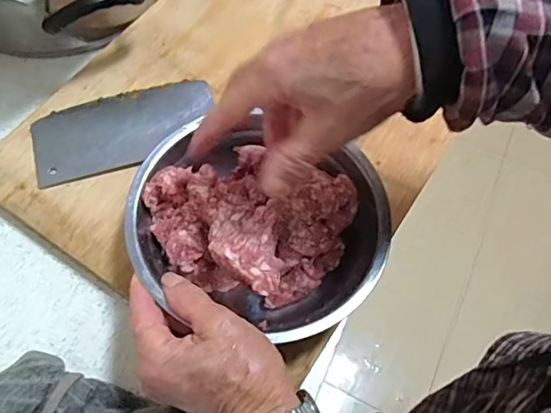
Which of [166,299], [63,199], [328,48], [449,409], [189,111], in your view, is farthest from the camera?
[449,409]

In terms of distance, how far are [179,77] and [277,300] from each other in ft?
0.794

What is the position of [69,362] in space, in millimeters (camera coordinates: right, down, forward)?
(-155, 118, 377)

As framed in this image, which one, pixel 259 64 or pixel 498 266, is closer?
pixel 259 64

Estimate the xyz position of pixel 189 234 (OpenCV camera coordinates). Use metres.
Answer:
(-0.062, 0.020, 0.365)

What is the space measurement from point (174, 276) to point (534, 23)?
0.245 meters

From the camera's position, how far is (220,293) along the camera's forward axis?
38.9 centimetres

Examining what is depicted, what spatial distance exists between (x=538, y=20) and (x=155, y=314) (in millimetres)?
261

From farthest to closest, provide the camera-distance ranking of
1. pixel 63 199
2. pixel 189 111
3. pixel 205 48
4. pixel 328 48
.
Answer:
pixel 205 48, pixel 189 111, pixel 63 199, pixel 328 48

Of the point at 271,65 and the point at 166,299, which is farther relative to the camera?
the point at 166,299

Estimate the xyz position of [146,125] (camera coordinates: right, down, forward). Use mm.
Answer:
(-116, -73, 454)

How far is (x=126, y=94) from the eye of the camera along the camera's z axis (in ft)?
1.551

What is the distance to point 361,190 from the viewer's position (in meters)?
0.399

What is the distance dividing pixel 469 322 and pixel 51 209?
1.802 metres

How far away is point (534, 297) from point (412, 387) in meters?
0.932

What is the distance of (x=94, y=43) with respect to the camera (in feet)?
1.712

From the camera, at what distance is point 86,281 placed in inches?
16.05

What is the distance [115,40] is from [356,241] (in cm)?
32.2

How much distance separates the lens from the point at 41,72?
51.2 centimetres

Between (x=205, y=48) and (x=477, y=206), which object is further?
(x=477, y=206)

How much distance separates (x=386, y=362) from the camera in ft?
4.122

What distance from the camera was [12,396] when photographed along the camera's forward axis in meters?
0.326

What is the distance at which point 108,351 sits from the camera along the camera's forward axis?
1.267ft
